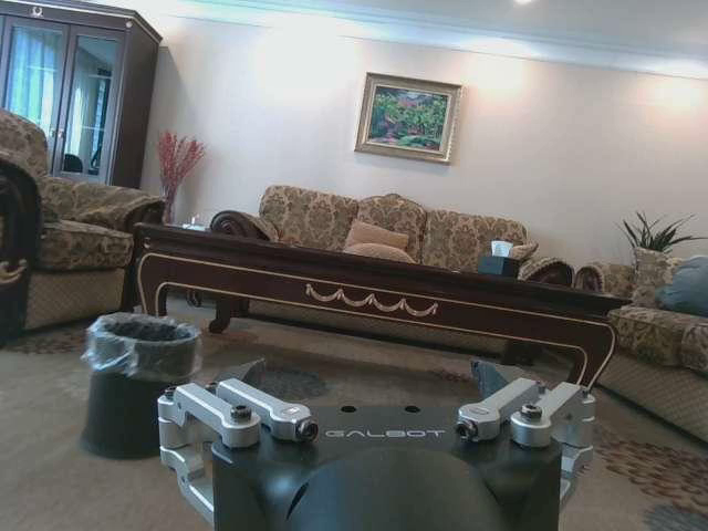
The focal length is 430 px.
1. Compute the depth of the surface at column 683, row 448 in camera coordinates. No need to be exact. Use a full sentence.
The camera depth at the surface at column 683, row 448 is 1.5 m.
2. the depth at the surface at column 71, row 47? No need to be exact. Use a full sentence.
The picture puts the surface at column 71, row 47 at a depth of 3.4 m.
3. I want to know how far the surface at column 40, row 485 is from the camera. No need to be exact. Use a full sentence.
The camera is separated from the surface at column 40, row 485 by 0.8 m.
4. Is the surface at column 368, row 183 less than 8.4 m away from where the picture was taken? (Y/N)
Y
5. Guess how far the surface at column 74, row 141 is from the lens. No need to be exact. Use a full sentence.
The surface at column 74, row 141 sits 3.5 m from the camera.
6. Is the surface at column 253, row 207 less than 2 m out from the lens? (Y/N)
N
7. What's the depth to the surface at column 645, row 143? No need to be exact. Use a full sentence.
The distance between the lens and the surface at column 645, row 143 is 3.5 m.
